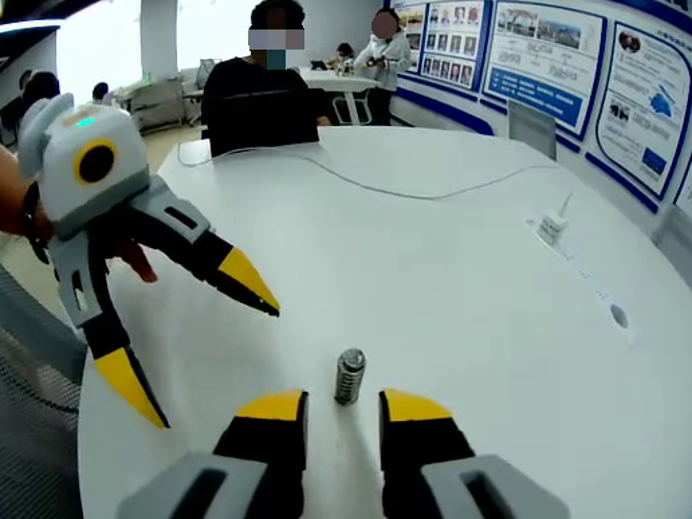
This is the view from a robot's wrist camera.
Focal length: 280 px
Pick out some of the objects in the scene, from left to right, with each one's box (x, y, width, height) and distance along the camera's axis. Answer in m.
- black laptop: [207, 89, 112, 68]; 0.482 m
- silver metal screw: [335, 347, 31, 58]; 0.139 m
- gray mesh chair: [507, 101, 50, 60]; 1.147 m
- small white bottle: [538, 193, 33, 54]; 0.329 m

